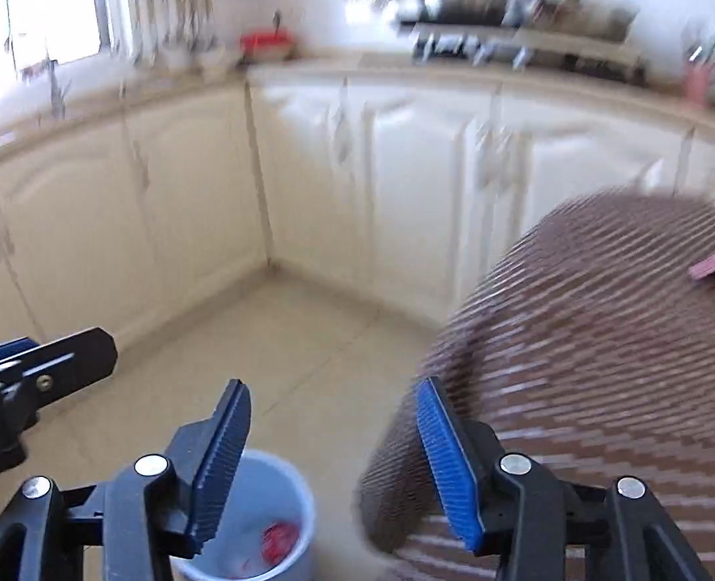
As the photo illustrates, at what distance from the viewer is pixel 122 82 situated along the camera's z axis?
129.3 cm

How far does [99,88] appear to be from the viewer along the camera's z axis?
1.23 metres

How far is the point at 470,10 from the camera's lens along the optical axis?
2.879 feet

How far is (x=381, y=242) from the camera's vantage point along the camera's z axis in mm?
1151

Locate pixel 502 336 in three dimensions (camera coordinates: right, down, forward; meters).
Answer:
(0.072, 0.023, 0.194)

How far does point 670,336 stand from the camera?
6.88 inches

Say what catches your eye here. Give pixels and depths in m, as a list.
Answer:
- red trash (281,538): 0.679 m

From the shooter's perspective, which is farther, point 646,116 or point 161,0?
point 161,0

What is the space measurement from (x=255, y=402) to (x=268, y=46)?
4.802ft

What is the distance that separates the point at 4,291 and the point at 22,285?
5.4 cm

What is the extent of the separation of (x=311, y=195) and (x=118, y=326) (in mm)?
725

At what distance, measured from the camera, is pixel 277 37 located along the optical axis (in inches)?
61.47

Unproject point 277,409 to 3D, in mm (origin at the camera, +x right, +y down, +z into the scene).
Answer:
(-209, 314, 1039)

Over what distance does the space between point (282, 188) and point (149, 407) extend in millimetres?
807

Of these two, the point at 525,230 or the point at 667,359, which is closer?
the point at 667,359

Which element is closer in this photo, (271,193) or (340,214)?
(340,214)

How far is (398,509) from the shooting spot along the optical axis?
1.276ft

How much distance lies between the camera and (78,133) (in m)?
0.81
